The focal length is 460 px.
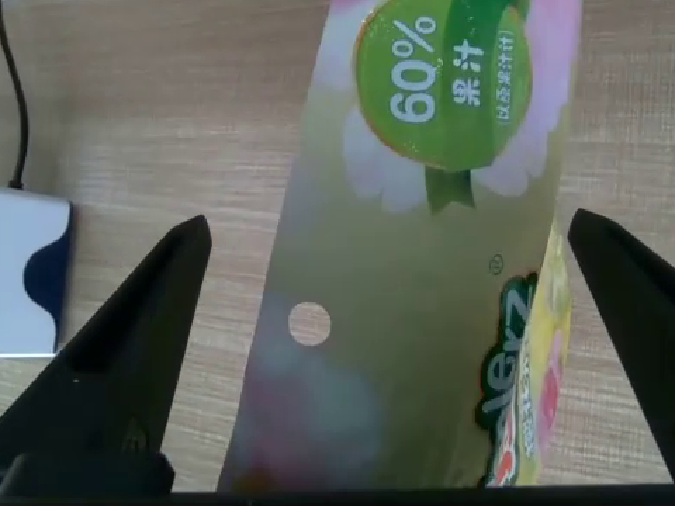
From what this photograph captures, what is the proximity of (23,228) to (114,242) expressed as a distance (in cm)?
5.1

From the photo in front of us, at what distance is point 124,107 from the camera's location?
31.7 cm

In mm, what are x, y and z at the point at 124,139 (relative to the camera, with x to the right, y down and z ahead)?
(-143, -76, 316)

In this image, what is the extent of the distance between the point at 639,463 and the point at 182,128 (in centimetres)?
31.1

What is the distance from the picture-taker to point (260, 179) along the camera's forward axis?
281 mm

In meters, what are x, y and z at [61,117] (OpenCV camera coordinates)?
(-0.196, -0.097, 0.335)

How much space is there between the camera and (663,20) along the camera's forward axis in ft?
0.710

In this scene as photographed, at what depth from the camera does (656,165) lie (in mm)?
214

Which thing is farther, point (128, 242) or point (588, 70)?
point (128, 242)

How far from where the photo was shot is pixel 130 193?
1.023 feet

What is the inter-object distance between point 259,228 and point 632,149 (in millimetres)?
201

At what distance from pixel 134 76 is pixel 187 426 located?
0.762 feet

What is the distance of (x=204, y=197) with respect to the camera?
0.961 feet

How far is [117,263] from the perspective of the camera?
31.2 centimetres

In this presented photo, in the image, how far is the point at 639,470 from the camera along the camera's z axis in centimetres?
21.0

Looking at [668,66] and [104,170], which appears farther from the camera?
[104,170]

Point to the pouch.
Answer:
(423, 281)
